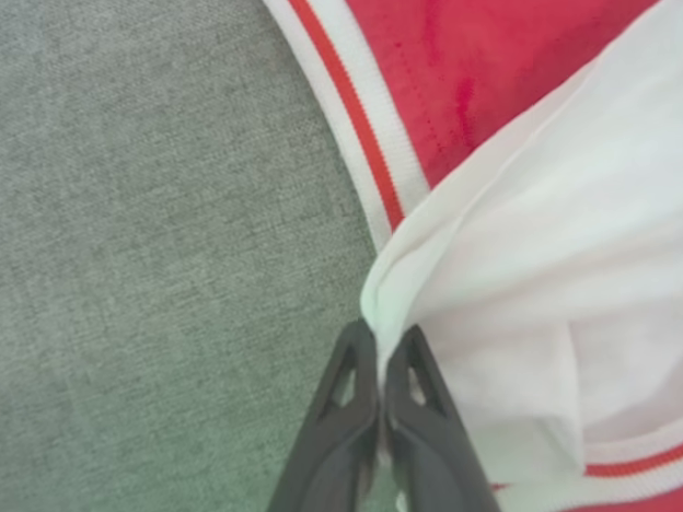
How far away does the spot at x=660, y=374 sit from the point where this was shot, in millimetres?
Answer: 106 millimetres
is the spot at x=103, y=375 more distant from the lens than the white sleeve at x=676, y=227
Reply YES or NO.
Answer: YES
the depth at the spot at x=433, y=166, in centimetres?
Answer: 11.2 centimetres
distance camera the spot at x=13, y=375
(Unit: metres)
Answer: 0.133 metres
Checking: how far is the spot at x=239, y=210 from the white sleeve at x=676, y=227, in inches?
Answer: 3.7 inches
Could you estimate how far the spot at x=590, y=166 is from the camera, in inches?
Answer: 4.1 inches
